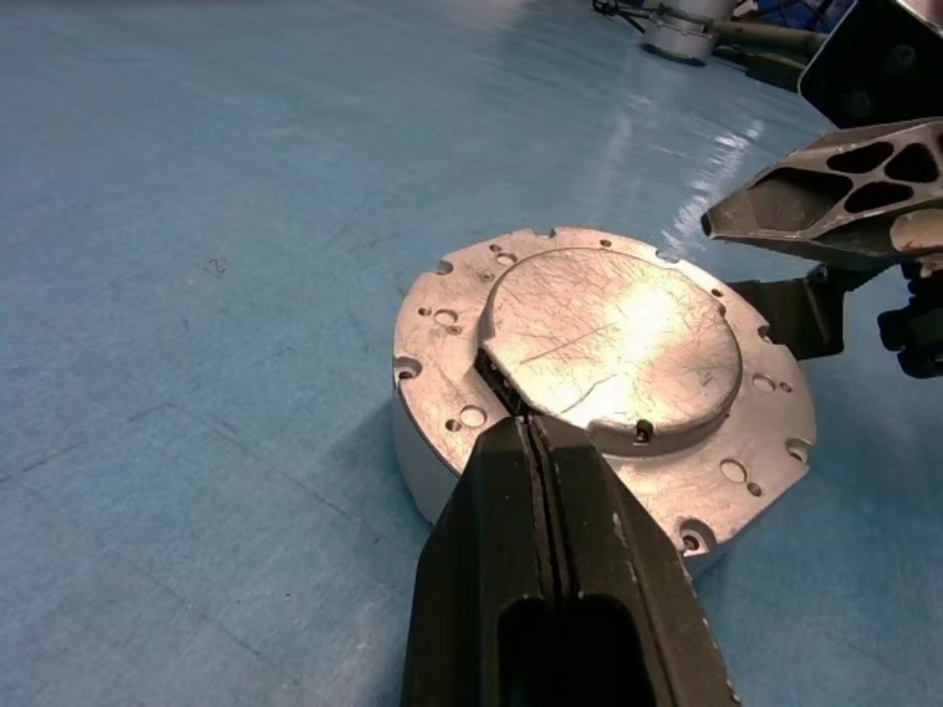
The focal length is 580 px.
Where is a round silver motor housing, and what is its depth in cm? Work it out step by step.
Pixel: (597, 330)
Opposite edges: (394, 355), (813, 426)
Size in the image = √((813 − 394)² + (426 − 355)²) = 425 px
Real size ≈ 9.0 cm
Depth = focal length × real size ÷ size in the image = 580 × 9.0 ÷ 425 = 12.3 cm
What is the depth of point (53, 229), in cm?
17.8
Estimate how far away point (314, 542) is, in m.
0.118
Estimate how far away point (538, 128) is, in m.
0.363
